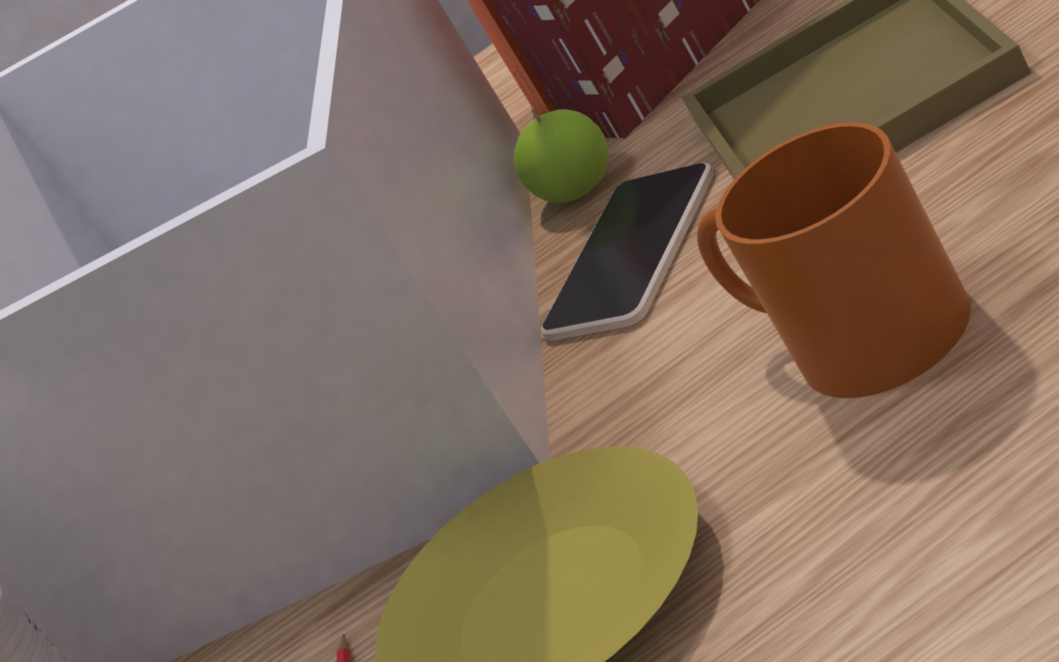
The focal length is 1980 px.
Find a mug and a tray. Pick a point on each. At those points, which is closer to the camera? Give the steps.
Mug: at (845, 270), depth ≈ 90.0 cm
Tray: at (858, 76), depth ≈ 118.6 cm
Depths: 90.0 < 118.6
Closer: mug
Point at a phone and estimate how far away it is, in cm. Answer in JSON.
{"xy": [628, 253], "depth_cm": 114.9}
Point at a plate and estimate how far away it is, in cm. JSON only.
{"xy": [548, 564], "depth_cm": 95.9}
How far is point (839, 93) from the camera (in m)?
1.182
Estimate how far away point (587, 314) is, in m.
1.119
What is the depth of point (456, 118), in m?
1.197
